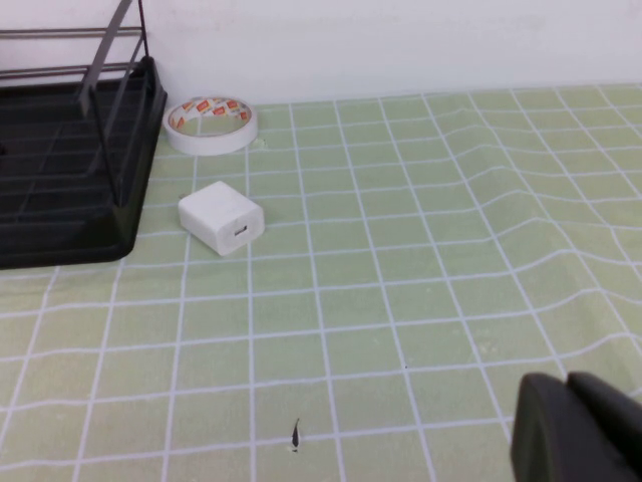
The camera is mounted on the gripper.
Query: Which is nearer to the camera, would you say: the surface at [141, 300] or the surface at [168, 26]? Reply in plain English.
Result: The surface at [141, 300] is closer to the camera.
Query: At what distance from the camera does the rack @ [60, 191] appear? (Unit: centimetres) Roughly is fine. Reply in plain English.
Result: 50 centimetres or so.
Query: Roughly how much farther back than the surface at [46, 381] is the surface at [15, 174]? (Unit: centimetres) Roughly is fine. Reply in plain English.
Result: by 15 centimetres
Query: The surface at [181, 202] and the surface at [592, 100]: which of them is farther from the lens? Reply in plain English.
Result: The surface at [592, 100] is more distant.
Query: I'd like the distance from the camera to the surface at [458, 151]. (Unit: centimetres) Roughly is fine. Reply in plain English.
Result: Maybe 59 centimetres.
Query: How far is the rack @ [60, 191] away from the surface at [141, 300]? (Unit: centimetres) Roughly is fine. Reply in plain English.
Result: It's about 13 centimetres.
